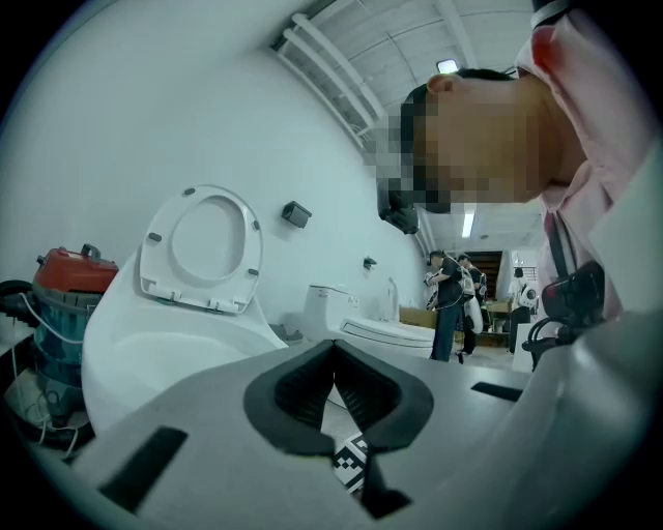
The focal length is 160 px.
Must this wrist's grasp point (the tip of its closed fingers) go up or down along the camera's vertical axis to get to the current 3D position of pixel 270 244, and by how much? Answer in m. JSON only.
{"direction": "up", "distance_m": 0.175}

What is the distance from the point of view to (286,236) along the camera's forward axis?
3.405ft

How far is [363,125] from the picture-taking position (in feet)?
5.23

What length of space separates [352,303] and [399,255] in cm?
217.4

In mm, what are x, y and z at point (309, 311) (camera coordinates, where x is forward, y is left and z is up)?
(888, 132, -277)

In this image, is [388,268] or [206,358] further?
[388,268]

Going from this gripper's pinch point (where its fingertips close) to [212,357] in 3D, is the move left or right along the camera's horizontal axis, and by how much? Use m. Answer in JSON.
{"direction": "left", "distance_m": 0.309}

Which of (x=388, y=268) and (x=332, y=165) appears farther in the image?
(x=388, y=268)

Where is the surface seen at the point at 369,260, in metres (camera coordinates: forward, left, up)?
(1.836, -0.447, 0.042)

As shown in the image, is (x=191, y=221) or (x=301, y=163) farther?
(x=301, y=163)

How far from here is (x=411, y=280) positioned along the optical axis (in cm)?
360.0

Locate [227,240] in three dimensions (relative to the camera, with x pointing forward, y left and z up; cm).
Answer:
(48.4, 36.4, 8.1)

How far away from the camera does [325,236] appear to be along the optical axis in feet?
4.37

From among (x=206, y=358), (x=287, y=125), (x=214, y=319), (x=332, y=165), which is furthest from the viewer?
(x=332, y=165)

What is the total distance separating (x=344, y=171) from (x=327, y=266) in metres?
1.07

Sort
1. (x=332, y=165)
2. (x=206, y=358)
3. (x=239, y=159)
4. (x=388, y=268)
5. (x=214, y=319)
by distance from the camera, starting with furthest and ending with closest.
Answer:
1. (x=388, y=268)
2. (x=332, y=165)
3. (x=239, y=159)
4. (x=214, y=319)
5. (x=206, y=358)

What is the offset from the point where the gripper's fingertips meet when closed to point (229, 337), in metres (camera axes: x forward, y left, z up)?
(0.251, 0.288, -0.150)

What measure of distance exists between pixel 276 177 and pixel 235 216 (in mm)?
619

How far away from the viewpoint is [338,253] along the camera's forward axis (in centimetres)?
145.8

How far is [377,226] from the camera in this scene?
6.998ft

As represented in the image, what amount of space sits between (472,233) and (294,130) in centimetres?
463.7

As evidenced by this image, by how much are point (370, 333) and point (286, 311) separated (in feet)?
2.00

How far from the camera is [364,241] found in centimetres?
183.2

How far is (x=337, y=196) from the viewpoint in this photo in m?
1.46

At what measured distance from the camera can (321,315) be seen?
2.694 feet

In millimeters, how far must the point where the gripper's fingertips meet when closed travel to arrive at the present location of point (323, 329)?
733

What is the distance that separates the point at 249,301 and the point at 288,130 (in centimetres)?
131.3
